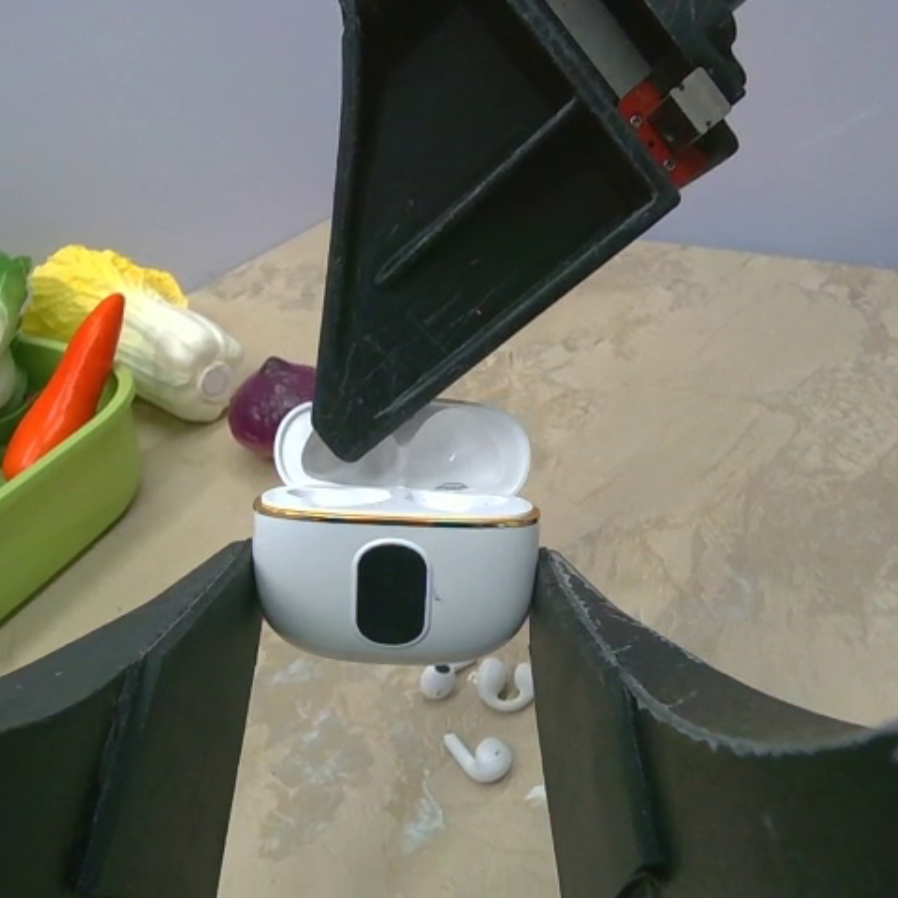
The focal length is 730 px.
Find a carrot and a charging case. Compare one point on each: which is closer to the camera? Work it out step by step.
Carrot: at (68, 403), depth: about 43.9 cm
Charging case: at (395, 556), depth: about 12.6 cm
Depths: 12.6 < 43.9
Closer: charging case
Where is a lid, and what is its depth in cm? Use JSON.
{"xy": [457, 448], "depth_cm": 15.1}
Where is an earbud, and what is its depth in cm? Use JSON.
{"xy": [491, 762], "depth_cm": 28.9}
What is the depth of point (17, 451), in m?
0.421
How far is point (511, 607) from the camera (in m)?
0.129
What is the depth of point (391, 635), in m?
0.130
